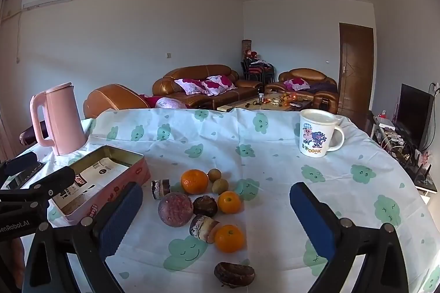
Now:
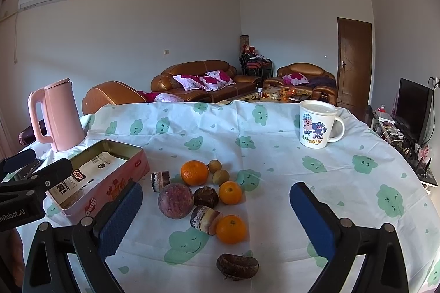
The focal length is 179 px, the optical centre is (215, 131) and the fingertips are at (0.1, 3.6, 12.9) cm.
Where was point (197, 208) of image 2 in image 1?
[196, 217]
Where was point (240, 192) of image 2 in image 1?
[239, 202]
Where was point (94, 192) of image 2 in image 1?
[96, 199]
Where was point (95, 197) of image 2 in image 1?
[96, 204]
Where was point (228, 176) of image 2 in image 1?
[227, 185]
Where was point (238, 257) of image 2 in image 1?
[235, 266]
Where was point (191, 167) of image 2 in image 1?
[191, 175]
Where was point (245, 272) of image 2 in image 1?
[241, 280]
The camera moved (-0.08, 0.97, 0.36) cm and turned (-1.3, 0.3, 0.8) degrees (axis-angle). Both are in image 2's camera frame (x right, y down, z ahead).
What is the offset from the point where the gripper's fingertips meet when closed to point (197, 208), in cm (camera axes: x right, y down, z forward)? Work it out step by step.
Match in image 1: (196, 217)
Lens distortion: small
Corrected for the turn = (196, 217) rotated by (1.3, -0.3, -0.8) degrees = (196, 212)
Parallax in y = 212 - 208 = 4 px, too small to triangulate
Depth by eye: about 20.8 cm
Right of the camera: about -2.3 cm
Down from the camera: about 9.6 cm
From the fingertips = (right, down, depth) - fingertips = (-2.3, 9.6, 20.8) - (0.1, 3.6, 12.9) = (-2.4, 6.0, 7.9) cm
Between the fingers? no
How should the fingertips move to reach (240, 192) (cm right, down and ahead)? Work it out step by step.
Match in image 1: (239, 202)
Lens distortion: small
Corrected for the turn = (239, 202) rotated by (1.3, -0.3, -0.8) degrees = (239, 197)
Parallax in y = 197 - 192 = 5 px, too small to triangulate
Depth by eye: about 24.1 cm
Right of the camera: about 3.5 cm
Down from the camera: about 8.6 cm
From the fingertips = (right, down, depth) - fingertips = (3.5, 8.6, 24.1) - (0.1, 3.6, 12.9) = (3.4, 5.0, 11.2) cm
Between the fingers? no
